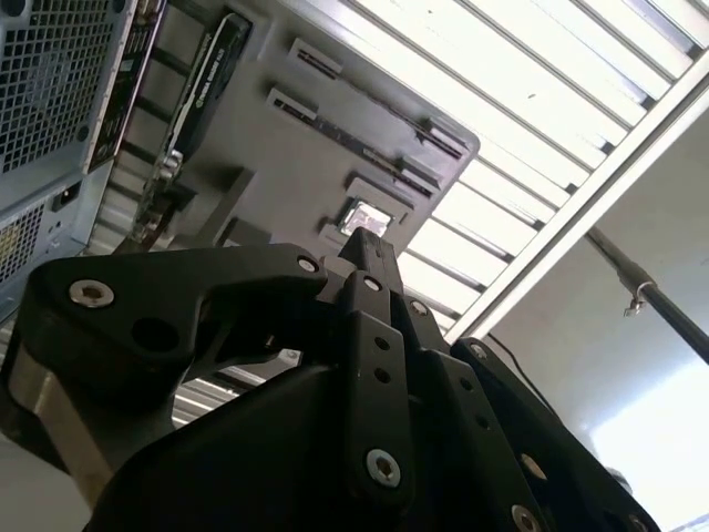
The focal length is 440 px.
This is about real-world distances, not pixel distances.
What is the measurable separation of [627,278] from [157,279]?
1.918 feet

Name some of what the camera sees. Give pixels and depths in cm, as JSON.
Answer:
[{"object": "tray", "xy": [256, 167], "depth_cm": 35.1}]

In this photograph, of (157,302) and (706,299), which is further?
(706,299)

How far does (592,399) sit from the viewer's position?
4.804 feet

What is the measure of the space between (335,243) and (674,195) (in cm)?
98.6

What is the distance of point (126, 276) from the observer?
3.07 inches

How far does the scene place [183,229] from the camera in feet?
1.256

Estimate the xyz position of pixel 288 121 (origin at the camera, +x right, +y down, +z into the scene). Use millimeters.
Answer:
(-49, -109, 331)

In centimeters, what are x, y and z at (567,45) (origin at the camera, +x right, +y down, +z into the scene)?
(15.3, -15.7, 31.0)

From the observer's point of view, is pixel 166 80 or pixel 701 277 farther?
pixel 701 277

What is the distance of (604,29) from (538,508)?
1.130ft

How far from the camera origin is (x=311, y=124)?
330mm

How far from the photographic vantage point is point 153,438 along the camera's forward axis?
0.066 meters

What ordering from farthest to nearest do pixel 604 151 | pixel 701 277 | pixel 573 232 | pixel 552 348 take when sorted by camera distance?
pixel 552 348, pixel 701 277, pixel 573 232, pixel 604 151

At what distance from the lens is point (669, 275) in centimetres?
106.5

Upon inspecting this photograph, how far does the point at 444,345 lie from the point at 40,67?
0.221 m

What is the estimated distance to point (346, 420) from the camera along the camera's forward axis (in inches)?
2.68

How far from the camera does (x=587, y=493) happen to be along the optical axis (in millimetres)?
80
